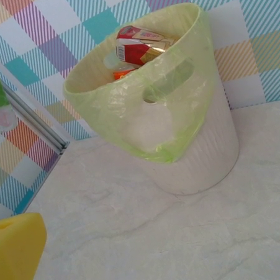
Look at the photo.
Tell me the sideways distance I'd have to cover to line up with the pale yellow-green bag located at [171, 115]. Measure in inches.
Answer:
Right by 0.4 inches
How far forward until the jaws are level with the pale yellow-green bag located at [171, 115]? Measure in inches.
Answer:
10.1 inches
